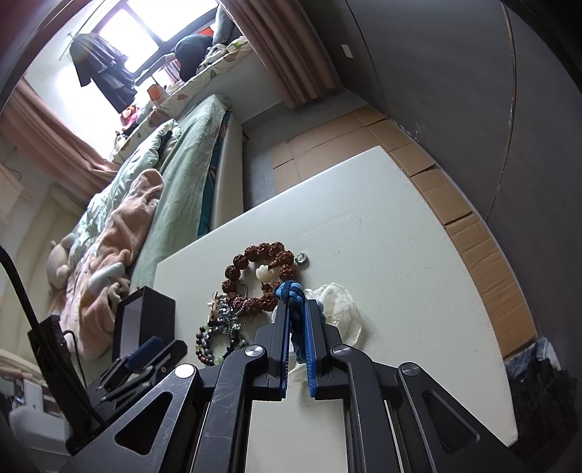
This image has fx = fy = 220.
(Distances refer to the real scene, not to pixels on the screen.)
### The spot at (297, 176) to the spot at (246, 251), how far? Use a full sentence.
As the crow flies, the spot at (297, 176) to the spot at (246, 251) is 84.8 cm.

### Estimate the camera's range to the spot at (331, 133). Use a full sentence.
The camera sees the spot at (331, 133) at a depth of 108.2 cm.

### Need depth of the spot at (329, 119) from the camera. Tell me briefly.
The depth of the spot at (329, 119) is 115.9 cm.

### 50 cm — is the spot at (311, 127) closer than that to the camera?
Nope.

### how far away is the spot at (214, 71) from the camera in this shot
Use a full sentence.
From the viewpoint of this photo, the spot at (214, 71) is 110.7 cm away.

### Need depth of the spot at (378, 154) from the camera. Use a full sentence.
The spot at (378, 154) has a depth from the camera of 25.2 cm.

